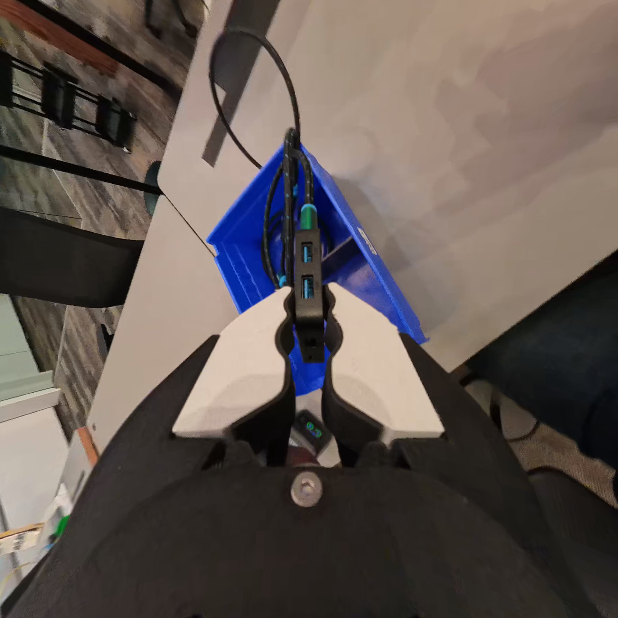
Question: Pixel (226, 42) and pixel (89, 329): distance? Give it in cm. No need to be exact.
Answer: 343 cm.

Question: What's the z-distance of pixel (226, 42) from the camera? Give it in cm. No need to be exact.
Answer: 48 cm.

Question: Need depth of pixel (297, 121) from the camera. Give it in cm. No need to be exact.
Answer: 29 cm.

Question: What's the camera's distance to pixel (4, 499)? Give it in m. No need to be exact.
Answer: 3.03 m.

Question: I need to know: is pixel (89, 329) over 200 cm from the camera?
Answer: Yes.

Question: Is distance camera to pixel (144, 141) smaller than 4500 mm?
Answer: Yes.

